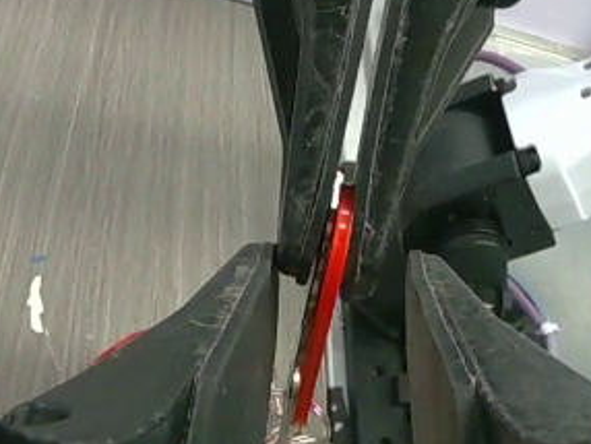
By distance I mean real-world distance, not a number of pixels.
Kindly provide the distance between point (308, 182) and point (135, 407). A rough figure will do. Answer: 60 mm
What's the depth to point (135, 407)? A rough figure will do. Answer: 77 mm
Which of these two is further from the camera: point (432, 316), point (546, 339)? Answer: point (546, 339)
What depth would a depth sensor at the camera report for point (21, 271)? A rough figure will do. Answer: 415 mm
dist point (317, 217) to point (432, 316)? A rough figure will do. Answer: 31 mm
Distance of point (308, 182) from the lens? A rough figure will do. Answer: 130 mm
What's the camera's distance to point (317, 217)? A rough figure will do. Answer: 131 mm
